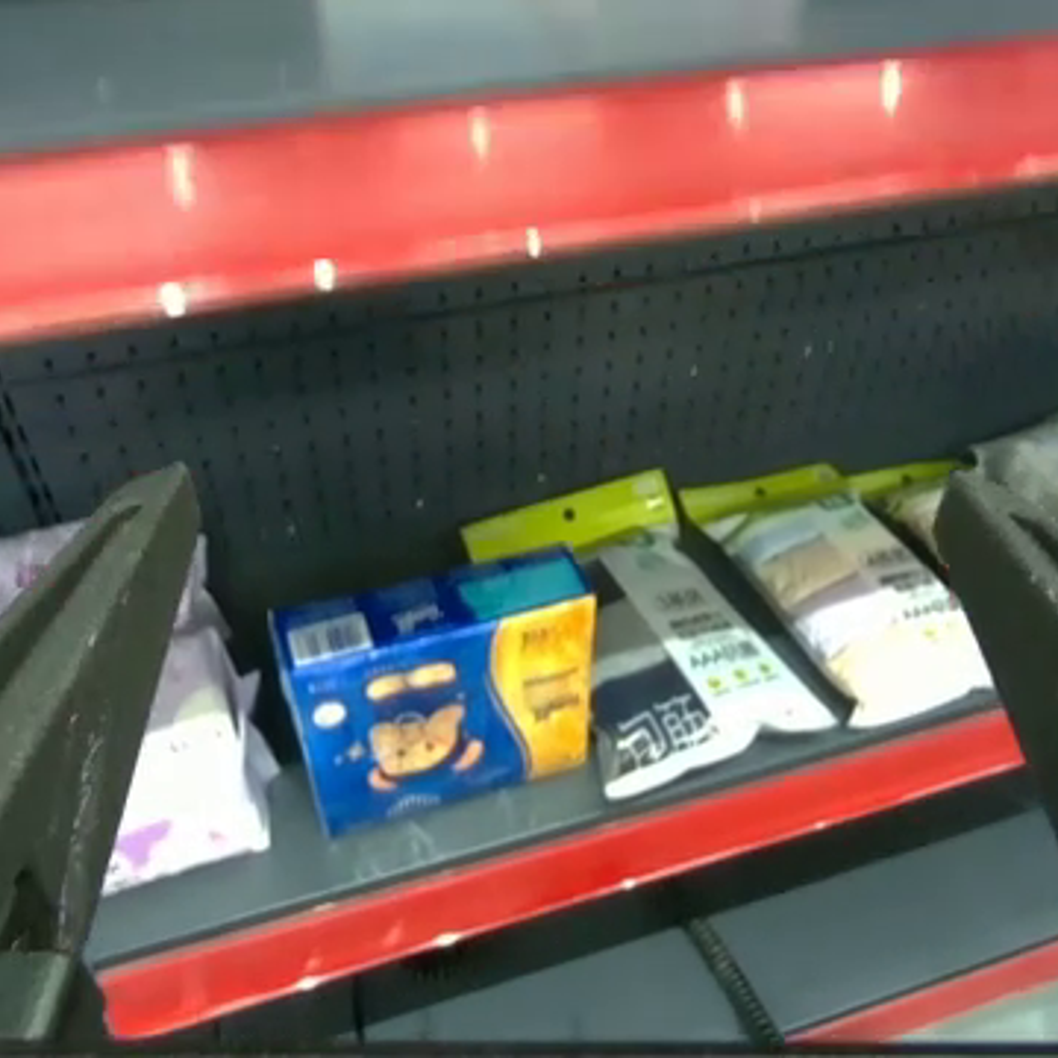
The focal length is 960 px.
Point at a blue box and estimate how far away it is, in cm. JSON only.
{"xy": [439, 662], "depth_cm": 47.9}
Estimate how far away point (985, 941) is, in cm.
90.5
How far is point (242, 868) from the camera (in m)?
0.538
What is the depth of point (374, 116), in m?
0.241
